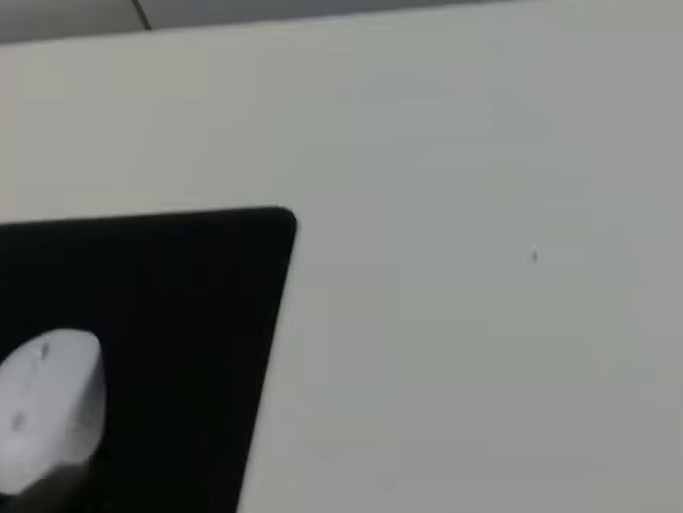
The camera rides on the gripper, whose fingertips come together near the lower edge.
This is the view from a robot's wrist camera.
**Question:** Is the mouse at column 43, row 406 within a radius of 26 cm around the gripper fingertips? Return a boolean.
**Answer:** False

